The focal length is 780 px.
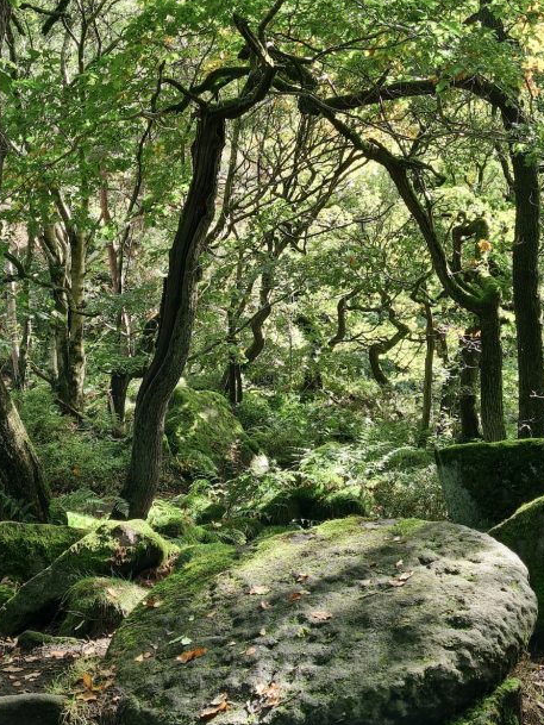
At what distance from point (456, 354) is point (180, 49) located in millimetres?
8290

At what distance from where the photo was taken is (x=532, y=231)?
988 cm

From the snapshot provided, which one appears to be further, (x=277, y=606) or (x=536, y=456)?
(x=536, y=456)

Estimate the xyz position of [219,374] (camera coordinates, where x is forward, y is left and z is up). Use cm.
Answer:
(1732, 116, -23)

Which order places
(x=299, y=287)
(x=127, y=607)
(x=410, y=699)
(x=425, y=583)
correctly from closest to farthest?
1. (x=410, y=699)
2. (x=425, y=583)
3. (x=127, y=607)
4. (x=299, y=287)

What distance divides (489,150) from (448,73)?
5.09 metres

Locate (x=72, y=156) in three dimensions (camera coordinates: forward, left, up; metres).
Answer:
(8.09, 2.12, 2.19)

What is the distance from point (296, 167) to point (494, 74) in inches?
109

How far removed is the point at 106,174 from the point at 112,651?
28.4 ft

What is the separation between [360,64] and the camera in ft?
27.3

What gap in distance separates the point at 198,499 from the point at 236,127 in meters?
4.99

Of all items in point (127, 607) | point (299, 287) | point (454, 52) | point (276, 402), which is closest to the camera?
point (127, 607)

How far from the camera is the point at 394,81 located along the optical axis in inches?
340

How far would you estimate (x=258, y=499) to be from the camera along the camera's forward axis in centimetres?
986

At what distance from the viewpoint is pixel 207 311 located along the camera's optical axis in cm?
1285

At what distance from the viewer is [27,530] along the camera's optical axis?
677cm

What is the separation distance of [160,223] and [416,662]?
35.0 feet

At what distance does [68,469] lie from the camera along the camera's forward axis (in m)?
11.8

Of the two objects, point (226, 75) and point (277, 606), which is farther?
point (226, 75)

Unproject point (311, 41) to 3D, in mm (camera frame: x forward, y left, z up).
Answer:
(8188, -428, 3497)

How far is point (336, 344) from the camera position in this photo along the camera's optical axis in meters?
18.1

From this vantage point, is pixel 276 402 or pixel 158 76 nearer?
pixel 158 76

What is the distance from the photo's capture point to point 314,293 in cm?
1488
